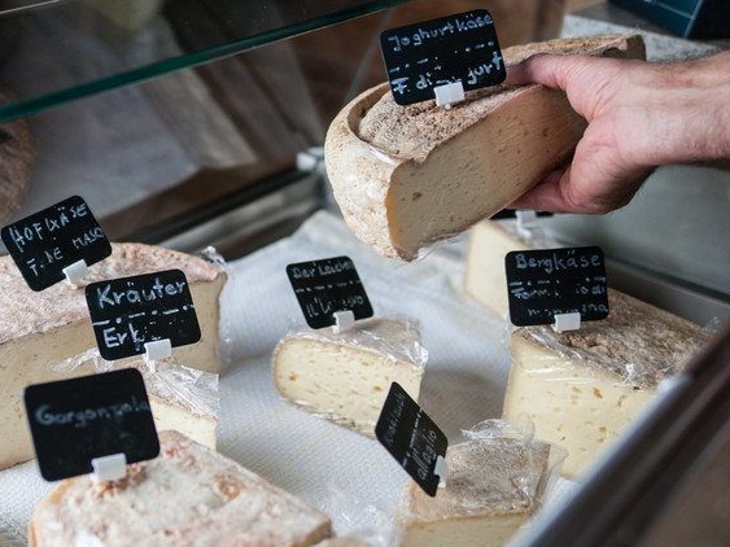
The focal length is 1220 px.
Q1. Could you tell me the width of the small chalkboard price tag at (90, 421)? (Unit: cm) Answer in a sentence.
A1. The real-world width of the small chalkboard price tag at (90, 421) is close to 6.7 cm.

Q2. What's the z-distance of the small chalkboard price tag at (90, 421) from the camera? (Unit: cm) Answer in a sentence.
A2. The z-distance from the camera to the small chalkboard price tag at (90, 421) is 66.4 cm.

